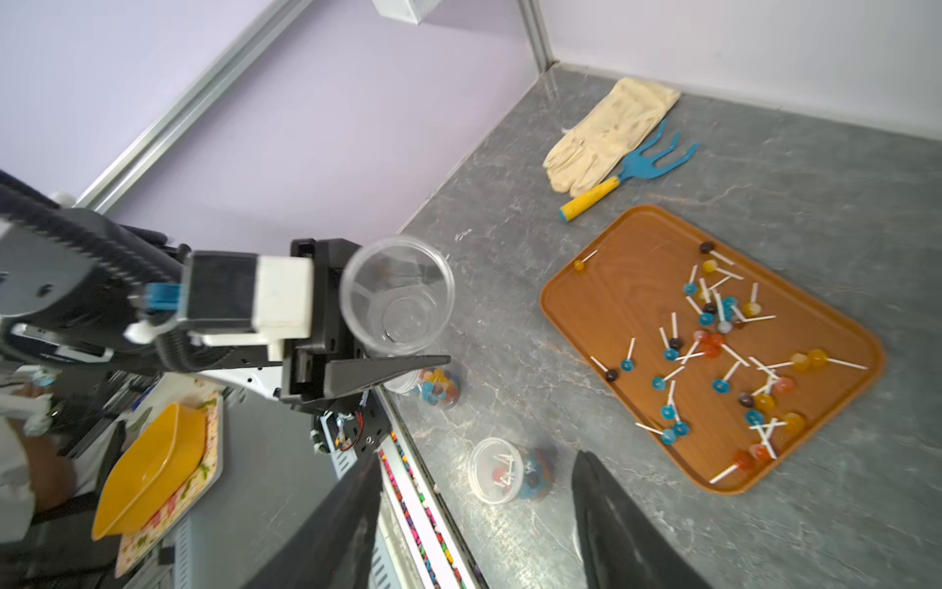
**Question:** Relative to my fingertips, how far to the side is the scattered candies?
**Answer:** 26.9 cm to the right

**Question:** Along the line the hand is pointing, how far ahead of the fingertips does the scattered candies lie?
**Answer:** ~24.5 cm

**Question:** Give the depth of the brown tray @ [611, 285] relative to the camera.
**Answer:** ~46.9 cm

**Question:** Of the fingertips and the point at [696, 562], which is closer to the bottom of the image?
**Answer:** The point at [696, 562]

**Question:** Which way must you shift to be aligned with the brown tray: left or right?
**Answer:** Right

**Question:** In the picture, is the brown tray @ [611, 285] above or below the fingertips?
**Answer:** Above

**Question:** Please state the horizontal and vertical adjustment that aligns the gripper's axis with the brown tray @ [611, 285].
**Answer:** 19.2 cm to the right, 12.1 cm down

